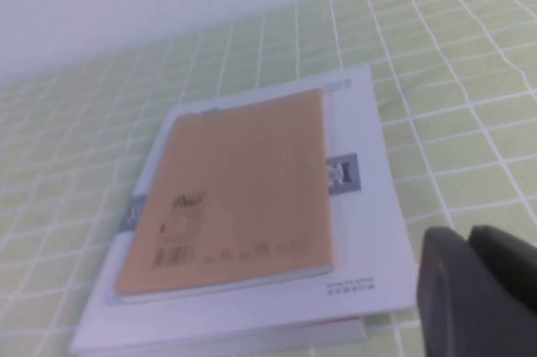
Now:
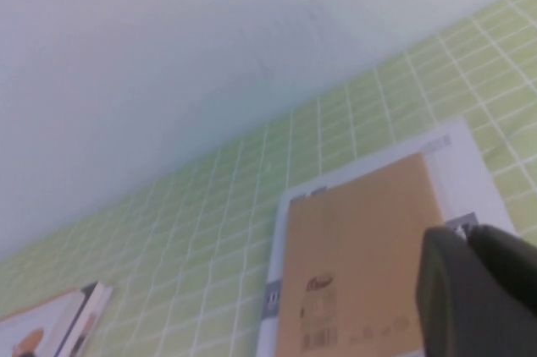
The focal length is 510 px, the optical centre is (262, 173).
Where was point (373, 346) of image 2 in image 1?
[227, 268]
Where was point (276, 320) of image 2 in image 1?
[132, 233]
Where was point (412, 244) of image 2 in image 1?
[292, 175]
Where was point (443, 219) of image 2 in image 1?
[325, 155]
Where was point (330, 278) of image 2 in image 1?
[200, 198]
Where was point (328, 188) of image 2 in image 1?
[219, 110]
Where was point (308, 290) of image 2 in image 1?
[175, 206]
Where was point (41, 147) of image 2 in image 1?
out of view
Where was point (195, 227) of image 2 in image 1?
[67, 132]
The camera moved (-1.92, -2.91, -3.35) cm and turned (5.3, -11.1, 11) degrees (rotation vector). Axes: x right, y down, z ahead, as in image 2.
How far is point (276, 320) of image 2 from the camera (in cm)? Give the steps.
In image 1: (132, 233)
Lens distortion: small
With the camera's turn undone = (132, 233) rotated by (-5.3, 11.1, -11) degrees = (250, 293)
Parallax in y = 293 − 320 = -27 px
Pixels from centre = 293 − 173 = 120 px
Depth = (focal length × move down − pixels from centre × move ahead) / parallax = (510 × (-2.91) − 120 × (-3.35)) / (-27) = (-1484.1 − (-402)) / (-27) = -1082.1 / (-27) = 40.1 cm
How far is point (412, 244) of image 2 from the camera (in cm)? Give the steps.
In image 1: (292, 175)
Lens distortion: small
With the camera's turn undone = (292, 175) rotated by (-5.3, 11.1, -11) degrees = (398, 207)
Parallax in y = 207 − 244 = -37 px
Pixels from centre = 207 − 173 = 34 px
Depth = (focal length × move down − pixels from centre × move ahead) / parallax = (510 × (-2.91) − 34 × (-3.35)) / (-37) = (-1484.1 − (-113.9)) / (-37) = -1370.2 / (-37) = 37.0 cm
